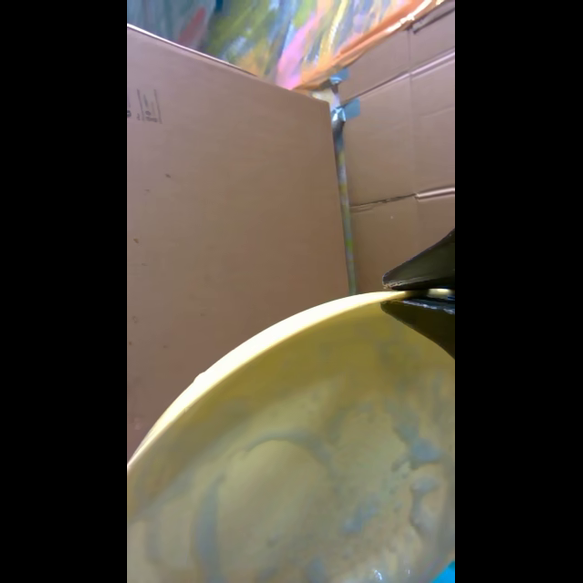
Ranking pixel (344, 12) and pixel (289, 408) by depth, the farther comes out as pixel (344, 12).
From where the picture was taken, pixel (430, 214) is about 23.2in away.
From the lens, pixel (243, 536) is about 5.0in away.
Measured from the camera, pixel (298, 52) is 24.4in away.
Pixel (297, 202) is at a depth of 22.1in.
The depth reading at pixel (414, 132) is 22.1in.
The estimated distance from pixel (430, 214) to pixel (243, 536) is 24.1in.
